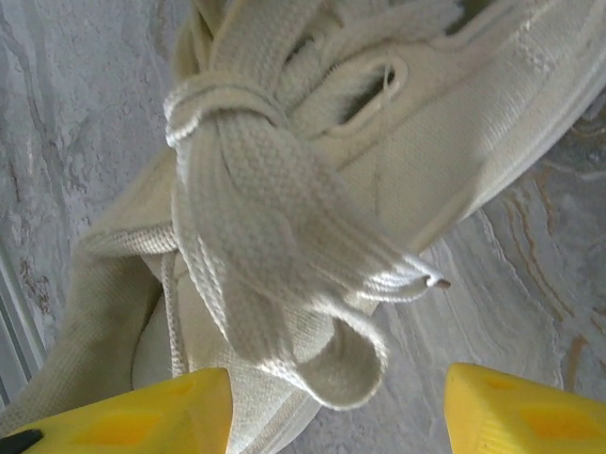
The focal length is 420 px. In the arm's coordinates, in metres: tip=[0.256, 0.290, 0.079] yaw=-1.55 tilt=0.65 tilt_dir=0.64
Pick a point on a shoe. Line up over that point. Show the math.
Shoe: at (350, 110)
Going straight down, the gripper lands at: (338, 385)
Error right in the image ≈ 0.004 m
Error up in the image ≈ 0.062 m
Image right, in the arm's axes = (cos(yaw), sin(yaw)) = (cos(-1.55), sin(-1.55)) = (0.021, -1.000)
Image up, in the arm's axes = (-sin(yaw), cos(yaw)) = (1.000, 0.021)
Move = error right × image right + error up × image up = 0.004 × (0.021, -1.000) + 0.062 × (1.000, 0.021) = (0.062, -0.003) m
Target = tip + move = (0.256, 0.290) + (0.062, -0.003) = (0.318, 0.287) m
Distance to move = √(0.062² + (-0.003)²) = 0.062 m
Lined up before moving (within 0.02 m)? 0.062 ≥ 0.02, so no
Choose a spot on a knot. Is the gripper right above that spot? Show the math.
Knot: at (210, 93)
Going straight down, the gripper lands at: (338, 385)
Error right in the image ≈ -0.016 m
Error up in the image ≈ 0.061 m
Image right, in the arm's axes = (cos(yaw), sin(yaw)) = (cos(-1.55), sin(-1.55)) = (0.021, -1.000)
Image up, in the arm's axes = (-sin(yaw), cos(yaw)) = (1.000, 0.021)
Move = error right × image right + error up × image up = -0.016 × (0.021, -1.000) + 0.061 × (1.000, 0.021) = (0.061, 0.017) m
Target = tip + move = (0.256, 0.290) + (0.061, 0.017) = (0.317, 0.307) m
Distance to move = √(0.061² + 0.017²) = 0.063 m
Lined up (within 0.02 m)? 0.063 ≥ 0.02, so no
